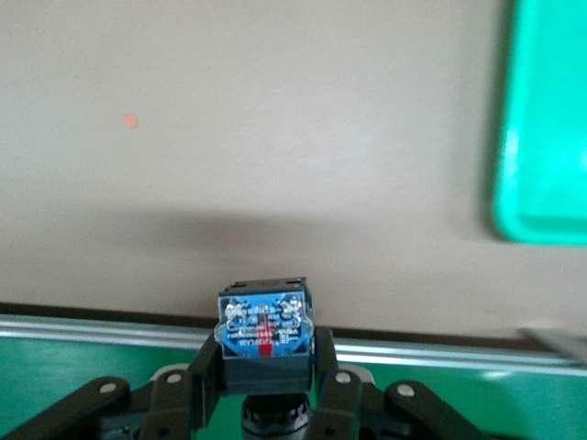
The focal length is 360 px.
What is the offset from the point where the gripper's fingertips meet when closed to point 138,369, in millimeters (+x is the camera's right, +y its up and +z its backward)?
(-87, -33, -55)

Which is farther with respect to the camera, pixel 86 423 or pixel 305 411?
pixel 305 411

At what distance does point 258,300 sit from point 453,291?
0.22 m

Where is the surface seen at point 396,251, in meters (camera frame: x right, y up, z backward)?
(0.082, -0.025, -0.289)

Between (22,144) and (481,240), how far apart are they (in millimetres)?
371

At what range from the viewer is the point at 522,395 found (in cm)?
22.9

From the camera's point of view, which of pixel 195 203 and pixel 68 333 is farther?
pixel 195 203

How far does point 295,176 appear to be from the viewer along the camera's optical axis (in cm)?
28.0

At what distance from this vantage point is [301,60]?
10.65 inches

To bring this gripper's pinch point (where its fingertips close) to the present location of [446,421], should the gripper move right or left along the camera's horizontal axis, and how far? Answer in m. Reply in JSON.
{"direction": "right", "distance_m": 0.051}

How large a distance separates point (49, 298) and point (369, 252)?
26.2 centimetres

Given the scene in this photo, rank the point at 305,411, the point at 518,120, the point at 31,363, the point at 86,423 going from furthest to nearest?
the point at 518,120 → the point at 31,363 → the point at 305,411 → the point at 86,423

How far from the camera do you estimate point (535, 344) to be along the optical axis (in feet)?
0.98

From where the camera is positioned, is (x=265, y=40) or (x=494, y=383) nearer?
(x=494, y=383)

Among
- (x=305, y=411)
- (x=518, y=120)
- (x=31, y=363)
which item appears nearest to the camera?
(x=305, y=411)

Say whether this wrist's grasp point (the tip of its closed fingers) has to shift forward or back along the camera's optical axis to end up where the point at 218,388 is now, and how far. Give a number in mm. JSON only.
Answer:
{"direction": "back", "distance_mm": 24}

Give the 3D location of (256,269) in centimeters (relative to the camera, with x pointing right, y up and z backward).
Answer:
(-3.2, -3.9, -28.8)

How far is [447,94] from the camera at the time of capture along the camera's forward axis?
0.904 ft

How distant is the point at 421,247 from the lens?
0.948 ft

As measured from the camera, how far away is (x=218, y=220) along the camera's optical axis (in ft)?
0.93

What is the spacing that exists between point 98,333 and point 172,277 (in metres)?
0.07

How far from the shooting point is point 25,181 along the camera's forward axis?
0.901 ft

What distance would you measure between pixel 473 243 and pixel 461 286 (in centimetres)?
3.7

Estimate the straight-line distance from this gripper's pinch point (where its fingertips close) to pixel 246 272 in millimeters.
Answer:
129

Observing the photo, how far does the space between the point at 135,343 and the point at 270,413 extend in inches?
4.87

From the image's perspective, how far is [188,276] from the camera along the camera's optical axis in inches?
11.28

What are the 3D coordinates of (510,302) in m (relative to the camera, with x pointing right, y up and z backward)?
(0.181, -0.069, -0.297)
